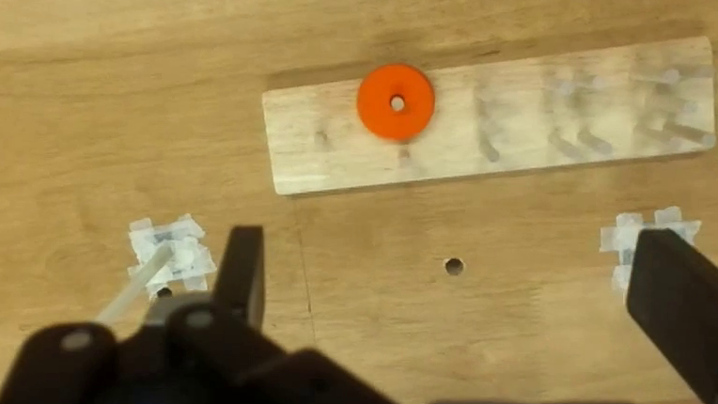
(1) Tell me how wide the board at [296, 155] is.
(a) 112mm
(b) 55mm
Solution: b
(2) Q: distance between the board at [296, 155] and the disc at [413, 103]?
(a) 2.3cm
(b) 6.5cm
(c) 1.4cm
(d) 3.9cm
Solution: b
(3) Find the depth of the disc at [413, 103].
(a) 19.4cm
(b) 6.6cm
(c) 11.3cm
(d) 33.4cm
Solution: d
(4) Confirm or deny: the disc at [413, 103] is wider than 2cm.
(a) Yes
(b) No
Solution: a
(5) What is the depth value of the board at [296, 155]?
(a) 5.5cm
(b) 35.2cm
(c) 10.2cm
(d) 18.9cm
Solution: b
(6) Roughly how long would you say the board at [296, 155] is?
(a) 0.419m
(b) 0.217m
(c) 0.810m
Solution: b
